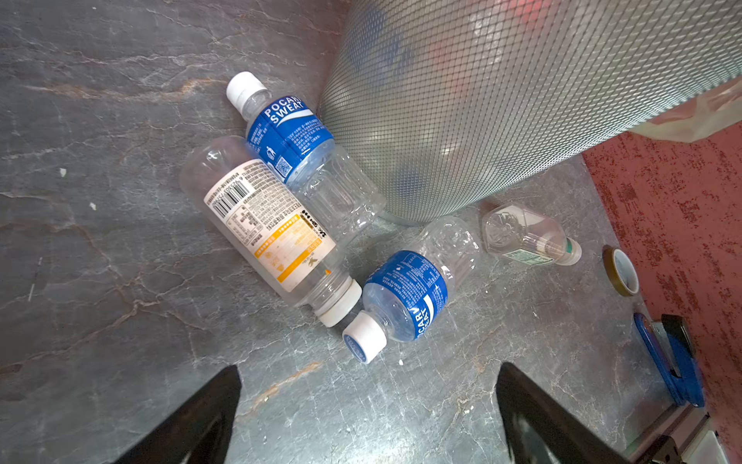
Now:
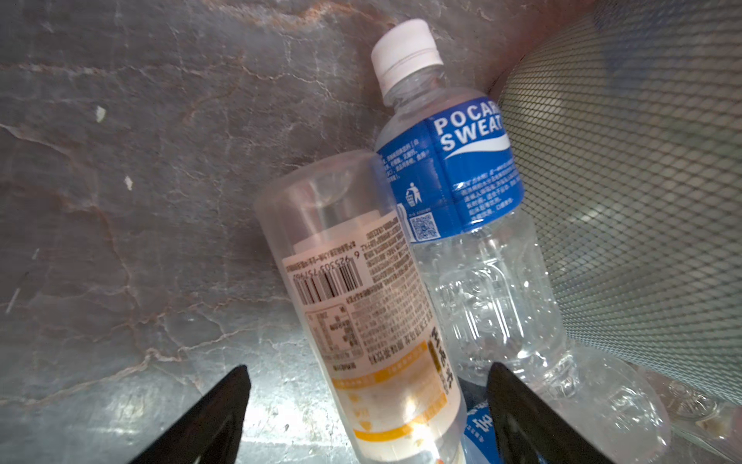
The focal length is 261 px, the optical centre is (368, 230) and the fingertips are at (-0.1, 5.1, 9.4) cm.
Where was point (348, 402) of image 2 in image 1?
[266, 260]
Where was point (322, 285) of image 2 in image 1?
[228, 200]
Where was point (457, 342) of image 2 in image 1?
[323, 217]
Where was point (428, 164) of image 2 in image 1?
[269, 133]
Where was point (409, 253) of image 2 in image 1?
[274, 177]
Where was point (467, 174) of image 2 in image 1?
[291, 130]
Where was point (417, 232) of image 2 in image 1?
[281, 171]
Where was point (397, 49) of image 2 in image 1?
[236, 88]
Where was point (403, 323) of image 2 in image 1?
[280, 206]
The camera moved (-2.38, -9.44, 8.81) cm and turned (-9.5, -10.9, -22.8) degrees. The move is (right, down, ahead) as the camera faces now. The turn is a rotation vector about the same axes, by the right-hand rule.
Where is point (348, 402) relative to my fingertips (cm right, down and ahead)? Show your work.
In image 1: (266, 260)
Lens distortion: small
Without the rotation = (266, 260) rotated by (9.5, 10.9, 22.8) degrees = (323, 187)
Disparity in y = 187 − 402 = -215 px
Pixels from centre = 187 − 230 = -43 px
Depth = (focal length × move down − pixels from centre × move ahead) ÷ disparity = (261 × (-9.44) − (-43) × 8.81) ÷ (-215) = (-2463.84 − (-378.83)) ÷ (-215) = -2085.01 ÷ (-215) = 9.7 cm
Right of the camera ≈ -0.7 cm
Down from the camera ≈ 6.0 cm
Offset = (right, down, depth) − fingertips = (-0.7, 6.0, 9.7) − (-0.1, 5.1, 9.4) = (-0.6, 0.9, 0.3) cm
Would the fingertips close on that exact spot? yes
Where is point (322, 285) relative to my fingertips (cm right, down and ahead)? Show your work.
In image 1: (228, 200)
Lens distortion: small
Without the rotation = (228, 200) rotated by (9.5, 10.9, 22.8) degrees = (310, 118)
Disparity in y = 118 − 285 = -167 px
Pixels from centre = 118 − 230 = -112 px
Depth = (focal length × move down − pixels from centre × move ahead) ÷ disparity = (261 × (-9.44) − (-112) × 8.81) ÷ (-167) = (-2463.84 − (-986.72)) ÷ (-167) = -1477.12 ÷ (-167) = 8.8 cm
Right of the camera ≈ -1.6 cm
Down from the camera ≈ 1.7 cm
Offset = (right, down, depth) − fingertips = (-1.6, 1.7, 8.8) − (-0.1, 5.1, 9.4) = (-1.5, -3.4, -0.6) cm
Would the fingertips close on that exact spot? no
